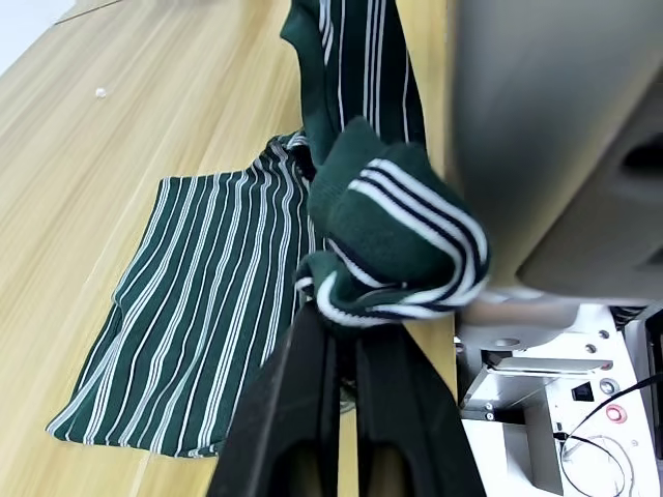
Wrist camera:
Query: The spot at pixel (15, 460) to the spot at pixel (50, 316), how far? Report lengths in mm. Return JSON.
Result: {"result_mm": 135}
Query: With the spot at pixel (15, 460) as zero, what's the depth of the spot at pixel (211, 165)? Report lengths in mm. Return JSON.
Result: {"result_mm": 138}
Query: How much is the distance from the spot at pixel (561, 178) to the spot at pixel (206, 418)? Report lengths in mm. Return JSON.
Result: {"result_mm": 261}
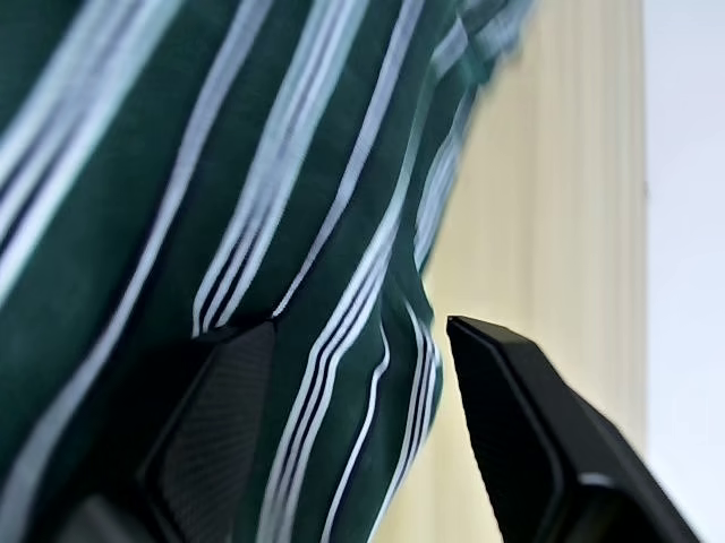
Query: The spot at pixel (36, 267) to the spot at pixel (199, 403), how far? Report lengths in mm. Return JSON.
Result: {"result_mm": 38}
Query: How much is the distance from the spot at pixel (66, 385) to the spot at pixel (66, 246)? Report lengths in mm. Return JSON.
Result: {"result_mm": 27}
